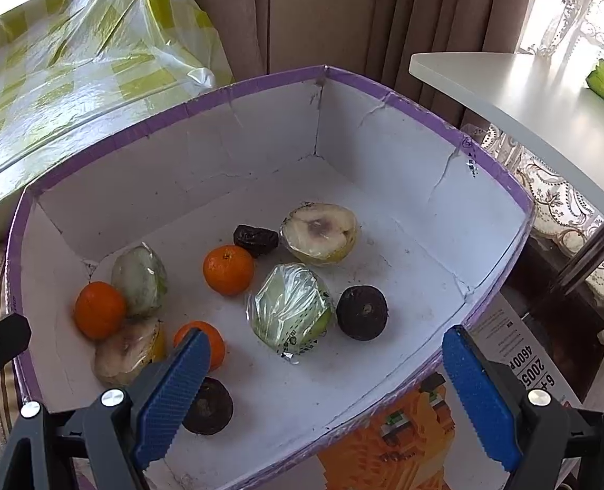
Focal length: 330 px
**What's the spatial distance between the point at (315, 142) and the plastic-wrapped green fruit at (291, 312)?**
The point at (315, 142) and the plastic-wrapped green fruit at (291, 312) are 22.0 centimeters apart.

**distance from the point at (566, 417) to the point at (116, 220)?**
The segment joining the point at (566, 417) and the point at (116, 220) has a length of 32.6 centimeters.

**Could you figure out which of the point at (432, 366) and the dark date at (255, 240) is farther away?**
As for the point at (432, 366) and the dark date at (255, 240), the farther away is the dark date at (255, 240).

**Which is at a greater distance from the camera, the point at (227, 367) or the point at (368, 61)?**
In terms of distance to the camera, between the point at (227, 367) and the point at (368, 61) the larger belongs to the point at (368, 61).

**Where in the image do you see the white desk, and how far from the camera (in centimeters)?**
(563, 144), 22.1 centimeters

